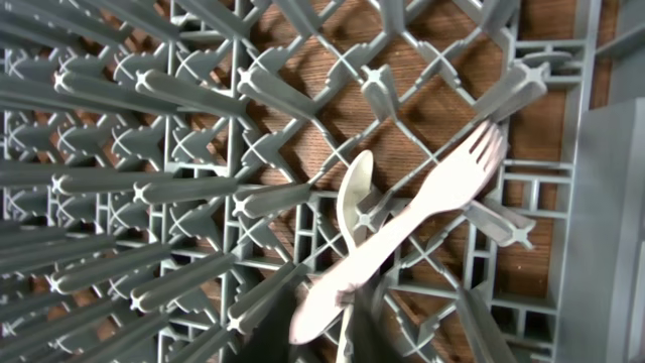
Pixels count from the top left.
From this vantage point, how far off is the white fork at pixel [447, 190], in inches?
Approx. 6.2 in.
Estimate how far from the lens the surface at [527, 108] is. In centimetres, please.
Approx. 18.2 cm.
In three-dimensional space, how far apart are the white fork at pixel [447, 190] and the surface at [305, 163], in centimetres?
Approx. 9.7 cm.
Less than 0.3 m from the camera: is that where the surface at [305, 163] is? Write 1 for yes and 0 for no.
1
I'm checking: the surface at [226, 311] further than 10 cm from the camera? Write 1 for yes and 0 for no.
1
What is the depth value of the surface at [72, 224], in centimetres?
Approx. 26.8 cm.
